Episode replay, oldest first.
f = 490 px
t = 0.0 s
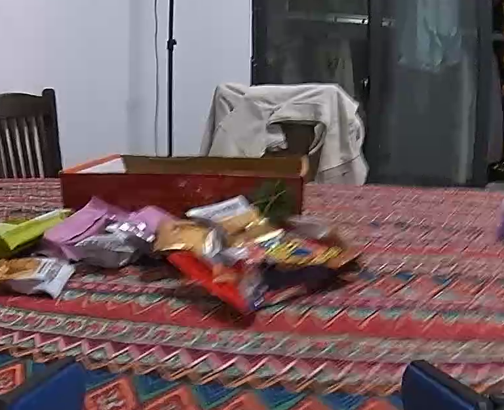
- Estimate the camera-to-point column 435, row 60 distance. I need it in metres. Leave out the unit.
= 2.39
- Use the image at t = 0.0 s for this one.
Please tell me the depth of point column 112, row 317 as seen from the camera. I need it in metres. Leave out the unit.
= 0.35
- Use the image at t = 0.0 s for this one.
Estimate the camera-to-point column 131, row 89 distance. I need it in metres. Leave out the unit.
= 2.27
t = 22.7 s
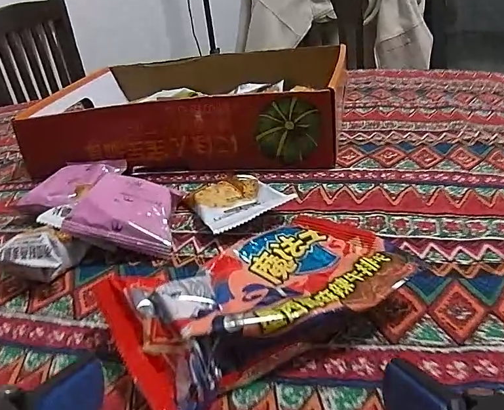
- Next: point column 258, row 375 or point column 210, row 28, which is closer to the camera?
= point column 258, row 375
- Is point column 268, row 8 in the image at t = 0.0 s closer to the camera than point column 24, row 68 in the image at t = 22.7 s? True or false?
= false
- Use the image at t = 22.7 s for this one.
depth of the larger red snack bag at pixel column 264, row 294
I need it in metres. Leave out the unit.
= 0.23
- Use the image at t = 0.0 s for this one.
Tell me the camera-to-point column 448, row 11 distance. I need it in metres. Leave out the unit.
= 2.26
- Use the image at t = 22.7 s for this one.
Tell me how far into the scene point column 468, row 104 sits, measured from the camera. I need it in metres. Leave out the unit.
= 0.54
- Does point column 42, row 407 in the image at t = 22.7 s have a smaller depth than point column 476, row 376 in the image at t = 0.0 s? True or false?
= true
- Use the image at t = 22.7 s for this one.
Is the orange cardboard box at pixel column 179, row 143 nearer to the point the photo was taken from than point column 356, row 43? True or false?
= true
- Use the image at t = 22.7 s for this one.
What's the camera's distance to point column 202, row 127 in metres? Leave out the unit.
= 0.42
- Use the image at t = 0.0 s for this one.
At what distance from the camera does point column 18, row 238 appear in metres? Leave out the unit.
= 0.47
